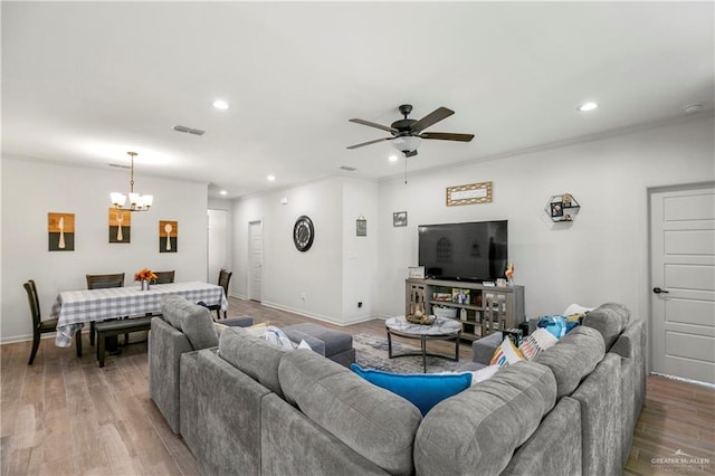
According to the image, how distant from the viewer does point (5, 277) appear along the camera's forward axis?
482 cm

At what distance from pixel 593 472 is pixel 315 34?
2.62 m

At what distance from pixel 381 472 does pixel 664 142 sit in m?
4.34

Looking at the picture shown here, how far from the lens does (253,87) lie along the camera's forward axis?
276 centimetres

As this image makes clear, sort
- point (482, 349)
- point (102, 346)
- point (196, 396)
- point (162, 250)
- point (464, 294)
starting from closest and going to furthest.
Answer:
point (196, 396) < point (482, 349) < point (102, 346) < point (464, 294) < point (162, 250)

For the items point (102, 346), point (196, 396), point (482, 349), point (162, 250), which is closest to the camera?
point (196, 396)

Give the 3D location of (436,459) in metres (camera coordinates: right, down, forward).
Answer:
(0.21, 0.59, 0.92)

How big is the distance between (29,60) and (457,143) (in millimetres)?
3909

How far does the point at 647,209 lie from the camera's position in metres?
3.70

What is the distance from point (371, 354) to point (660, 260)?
3295 millimetres

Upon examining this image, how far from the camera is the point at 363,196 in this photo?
6.24 meters

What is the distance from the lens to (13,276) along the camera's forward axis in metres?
4.88

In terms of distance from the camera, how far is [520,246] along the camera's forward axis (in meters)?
4.63

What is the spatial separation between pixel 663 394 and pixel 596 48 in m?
3.10

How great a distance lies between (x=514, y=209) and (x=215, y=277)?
25.0ft

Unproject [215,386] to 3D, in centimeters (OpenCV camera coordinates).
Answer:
(-75, 78, 183)

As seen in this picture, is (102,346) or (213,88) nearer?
(213,88)

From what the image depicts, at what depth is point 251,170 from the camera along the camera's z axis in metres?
5.67

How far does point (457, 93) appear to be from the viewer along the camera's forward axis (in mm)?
2885

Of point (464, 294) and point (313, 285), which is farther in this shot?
point (313, 285)

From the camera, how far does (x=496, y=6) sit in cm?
184

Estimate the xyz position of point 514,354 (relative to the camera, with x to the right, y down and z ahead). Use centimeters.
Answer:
(86, 64, 190)

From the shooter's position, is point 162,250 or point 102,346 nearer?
point 102,346
